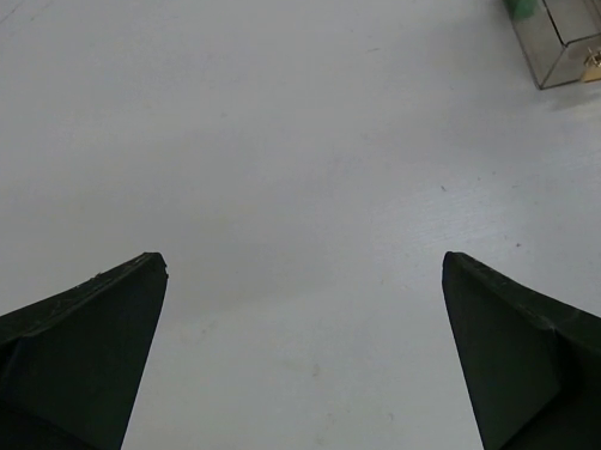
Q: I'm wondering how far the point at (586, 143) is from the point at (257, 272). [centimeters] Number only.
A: 29.1
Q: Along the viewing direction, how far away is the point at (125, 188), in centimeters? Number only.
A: 42.8
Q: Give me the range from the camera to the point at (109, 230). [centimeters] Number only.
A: 41.9
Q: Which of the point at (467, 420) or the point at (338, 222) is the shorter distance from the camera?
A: point at (467, 420)
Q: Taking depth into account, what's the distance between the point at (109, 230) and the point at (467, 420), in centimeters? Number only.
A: 33.1
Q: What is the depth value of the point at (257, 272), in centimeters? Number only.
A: 38.9
